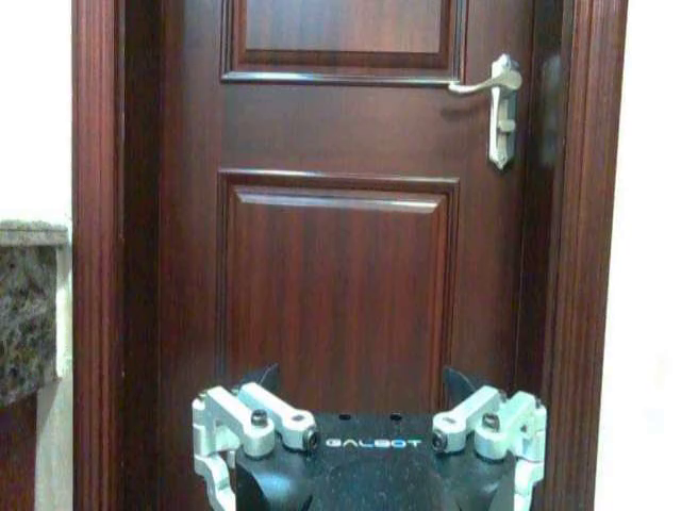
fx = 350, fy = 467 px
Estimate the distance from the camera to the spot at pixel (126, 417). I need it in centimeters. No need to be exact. 59
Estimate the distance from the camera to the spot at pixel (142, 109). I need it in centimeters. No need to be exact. 60
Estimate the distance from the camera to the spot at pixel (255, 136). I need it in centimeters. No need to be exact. 65
